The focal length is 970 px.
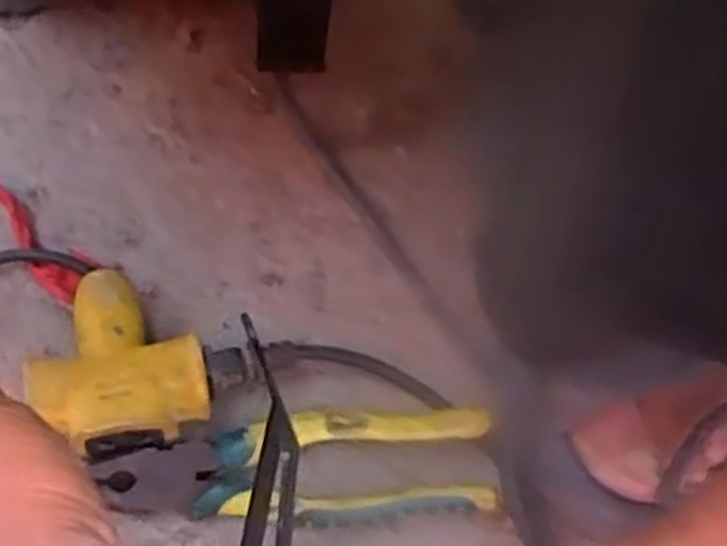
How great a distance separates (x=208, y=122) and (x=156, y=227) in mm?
77

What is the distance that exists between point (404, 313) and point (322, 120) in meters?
0.127

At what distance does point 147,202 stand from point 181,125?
5.6cm

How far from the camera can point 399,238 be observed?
525 millimetres

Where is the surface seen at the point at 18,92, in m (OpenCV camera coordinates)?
(-0.201, -0.105, 0.552)

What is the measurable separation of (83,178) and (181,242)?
0.072 meters

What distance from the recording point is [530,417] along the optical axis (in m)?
0.471

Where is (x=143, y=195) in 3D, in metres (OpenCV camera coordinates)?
(-0.120, -0.042, 0.519)

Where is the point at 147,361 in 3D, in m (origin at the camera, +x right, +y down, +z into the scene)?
(-0.098, 0.040, 0.427)

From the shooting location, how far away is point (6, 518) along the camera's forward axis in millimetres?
210

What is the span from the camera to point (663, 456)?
43.9 centimetres

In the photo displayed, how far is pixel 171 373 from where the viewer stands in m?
0.424

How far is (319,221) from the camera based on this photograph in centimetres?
52.4

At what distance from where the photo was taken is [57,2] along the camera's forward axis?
0.580m

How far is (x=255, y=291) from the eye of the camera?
49.6cm

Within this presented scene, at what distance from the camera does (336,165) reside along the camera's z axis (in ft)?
1.785
